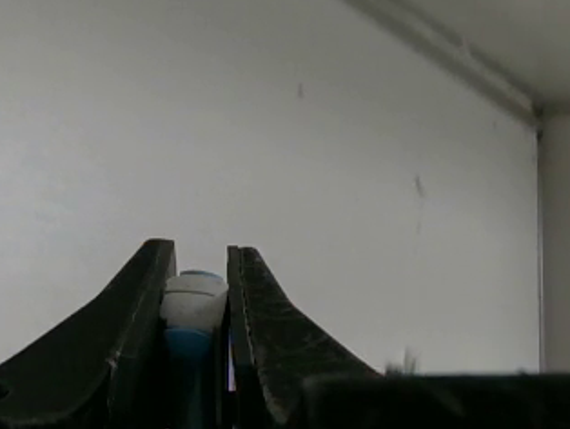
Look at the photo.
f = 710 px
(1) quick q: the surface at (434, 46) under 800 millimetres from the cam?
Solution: Yes
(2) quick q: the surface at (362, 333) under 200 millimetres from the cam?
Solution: No
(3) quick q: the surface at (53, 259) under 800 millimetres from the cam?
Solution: Yes
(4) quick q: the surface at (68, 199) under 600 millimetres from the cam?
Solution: Yes
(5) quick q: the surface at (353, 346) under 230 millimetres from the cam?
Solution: No
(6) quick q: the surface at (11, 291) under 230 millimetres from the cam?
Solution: No
